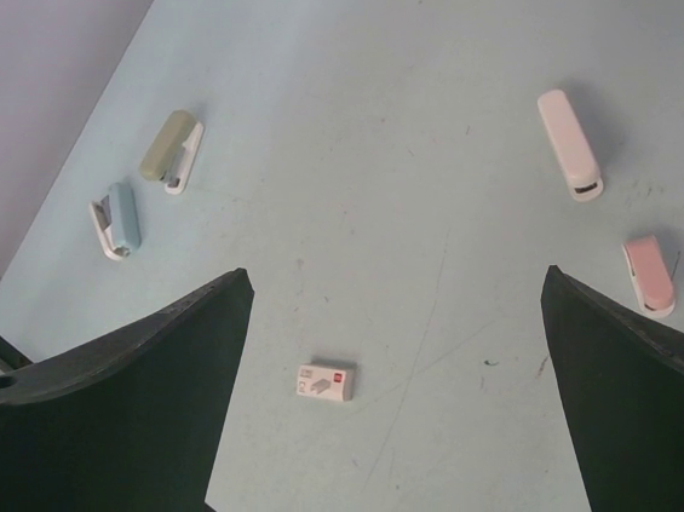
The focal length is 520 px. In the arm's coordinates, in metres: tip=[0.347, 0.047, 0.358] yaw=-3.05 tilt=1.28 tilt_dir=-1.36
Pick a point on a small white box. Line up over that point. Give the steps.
Small white box: at (322, 381)
Where the gripper would land: (550, 375)
Gap right in the image ≈ -0.221 m
Gap up in the image ≈ 0.001 m
Image right, in the arm's axes = (cos(yaw), sin(yaw)) = (cos(-3.05), sin(-3.05)) = (-0.996, -0.091)
Image up, in the arm's axes = (-sin(yaw), cos(yaw)) = (0.091, -0.996)
Move = gap right × image right + gap up × image up = -0.221 × (-0.996, -0.091) + 0.001 × (0.091, -0.996) = (0.220, 0.019) m
New position = tip + move = (0.347, 0.047) + (0.220, 0.019) = (0.567, 0.066) m
Length of the move = √(0.220² + 0.019²) = 0.221 m
Lined up before moving (within 0.02 m)? 0.221 ≥ 0.02, so no
